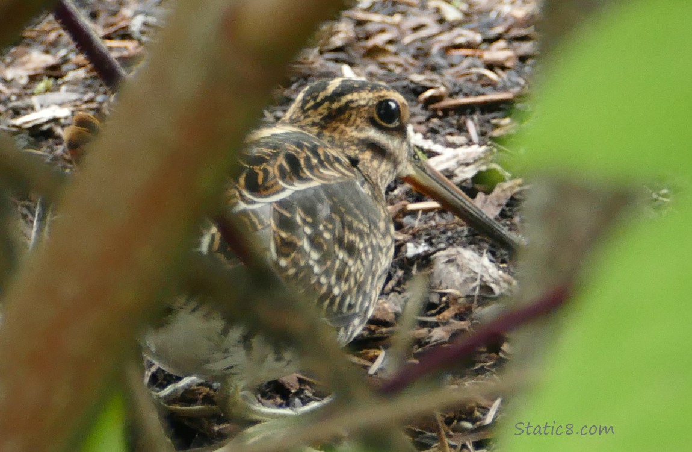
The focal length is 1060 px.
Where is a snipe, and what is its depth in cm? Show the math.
Position in the image: (308, 220)
Edge pixels: (176, 373), (408, 109)
Size in the image = sqrt((408 - 176)^2 + (373 - 109)^2) = 351 px
Actual size ≈ 13.2 cm
Depth = focal length * actual size / size in the image = 1060 * 13.2 / 351 = 39.9 cm
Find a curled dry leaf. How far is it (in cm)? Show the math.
Position in the image: (469, 273)
Edge pixels: (432, 264), (515, 285)
Size in the image = sqrt((515 - 432)^2 + (285 - 264)^2) = 86 px
Actual size ≈ 3.9 cm
Depth = focal length * actual size / size in the image = 1060 * 3.9 / 86 = 48.1 cm
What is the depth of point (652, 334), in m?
0.175
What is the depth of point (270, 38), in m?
0.188
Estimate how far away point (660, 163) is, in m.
0.175
